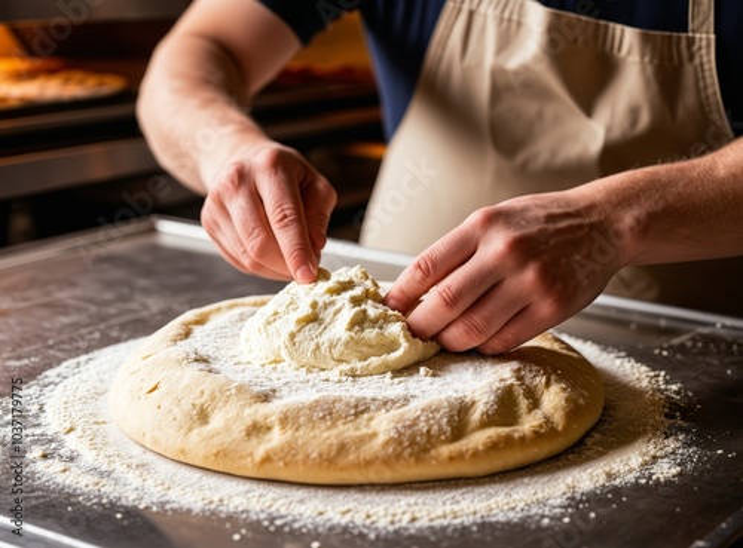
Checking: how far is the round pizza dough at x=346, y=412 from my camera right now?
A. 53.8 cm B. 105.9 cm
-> B.
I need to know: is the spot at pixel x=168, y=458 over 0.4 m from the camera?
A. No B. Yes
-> B.
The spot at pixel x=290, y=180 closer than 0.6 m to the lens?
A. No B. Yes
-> A.
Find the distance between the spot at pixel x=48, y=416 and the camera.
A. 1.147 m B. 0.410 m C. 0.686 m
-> A.
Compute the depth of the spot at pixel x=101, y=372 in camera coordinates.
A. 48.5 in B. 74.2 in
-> A.
